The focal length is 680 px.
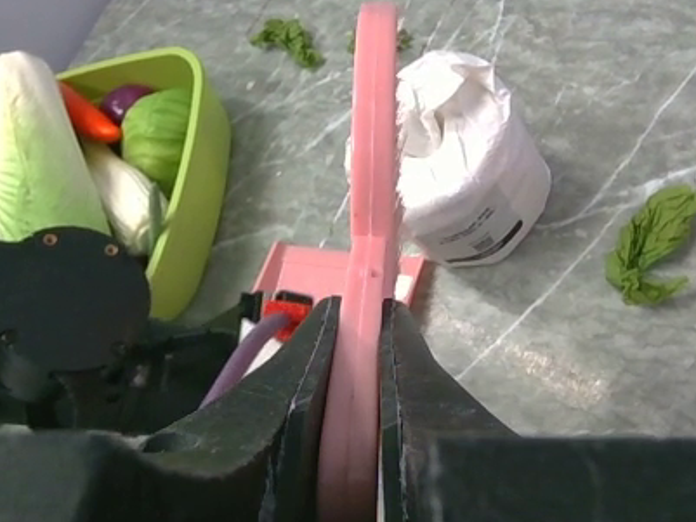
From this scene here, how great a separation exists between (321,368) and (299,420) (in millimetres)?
21

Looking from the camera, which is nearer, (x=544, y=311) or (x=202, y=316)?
(x=544, y=311)

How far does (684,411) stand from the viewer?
395 millimetres

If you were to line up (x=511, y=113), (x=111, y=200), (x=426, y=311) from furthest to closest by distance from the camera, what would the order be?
1. (x=111, y=200)
2. (x=426, y=311)
3. (x=511, y=113)

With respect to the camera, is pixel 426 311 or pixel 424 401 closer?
pixel 424 401

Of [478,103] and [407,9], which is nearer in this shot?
[478,103]

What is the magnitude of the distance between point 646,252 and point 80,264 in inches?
13.07

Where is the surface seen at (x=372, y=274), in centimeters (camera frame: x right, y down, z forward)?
(0.5, 0.3, 14.8)

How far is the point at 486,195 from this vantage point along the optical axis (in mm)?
413

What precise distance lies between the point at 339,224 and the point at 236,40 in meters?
0.283

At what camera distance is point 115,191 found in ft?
1.892

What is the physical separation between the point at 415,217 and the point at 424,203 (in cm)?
1.1

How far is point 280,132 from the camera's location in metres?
0.647

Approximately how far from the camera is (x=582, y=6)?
1.741 ft

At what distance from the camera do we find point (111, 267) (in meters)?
0.280

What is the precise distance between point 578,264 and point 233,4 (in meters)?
0.505

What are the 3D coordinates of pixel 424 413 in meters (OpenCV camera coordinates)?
(0.009, 0.019, 0.085)

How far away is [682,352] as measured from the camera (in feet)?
1.334

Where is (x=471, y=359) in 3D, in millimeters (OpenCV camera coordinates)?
(86, 68, 473)

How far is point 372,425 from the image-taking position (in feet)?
0.266

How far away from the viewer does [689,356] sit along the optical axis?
40.4 cm

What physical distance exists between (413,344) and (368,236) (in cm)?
5.0

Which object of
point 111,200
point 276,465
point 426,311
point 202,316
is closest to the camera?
point 276,465
